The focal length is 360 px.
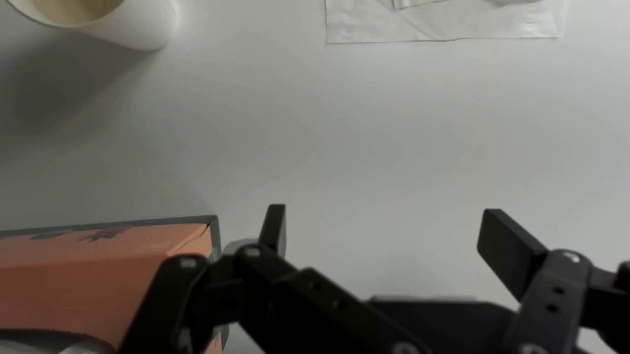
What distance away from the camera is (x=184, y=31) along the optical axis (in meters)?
0.323

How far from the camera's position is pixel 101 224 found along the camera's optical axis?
33.4cm

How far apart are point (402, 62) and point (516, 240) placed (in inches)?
9.53

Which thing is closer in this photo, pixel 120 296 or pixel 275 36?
pixel 120 296

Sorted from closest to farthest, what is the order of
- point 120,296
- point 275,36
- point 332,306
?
point 332,306, point 120,296, point 275,36

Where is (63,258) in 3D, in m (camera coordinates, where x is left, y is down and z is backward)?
(0.156, 0.049, -0.223)

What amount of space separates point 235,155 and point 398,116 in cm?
15.8

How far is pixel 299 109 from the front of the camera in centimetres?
33.5

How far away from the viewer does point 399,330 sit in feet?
0.244

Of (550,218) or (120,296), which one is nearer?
(120,296)

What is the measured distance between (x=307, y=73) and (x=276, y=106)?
0.042 meters

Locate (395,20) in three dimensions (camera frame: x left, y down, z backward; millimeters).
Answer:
(-72, -145, -331)

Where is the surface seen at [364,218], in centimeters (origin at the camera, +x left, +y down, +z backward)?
(-4.6, 3.8, -34.8)

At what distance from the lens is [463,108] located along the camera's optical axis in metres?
0.342

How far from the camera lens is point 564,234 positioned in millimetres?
360

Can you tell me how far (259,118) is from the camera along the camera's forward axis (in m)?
0.334

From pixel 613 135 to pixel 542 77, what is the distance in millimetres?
93

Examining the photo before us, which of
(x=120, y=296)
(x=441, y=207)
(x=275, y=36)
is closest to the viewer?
(x=120, y=296)

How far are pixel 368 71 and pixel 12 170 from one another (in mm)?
338

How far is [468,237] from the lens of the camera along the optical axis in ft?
1.166

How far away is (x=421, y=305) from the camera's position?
0.310ft

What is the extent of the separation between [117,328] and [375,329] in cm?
20.5
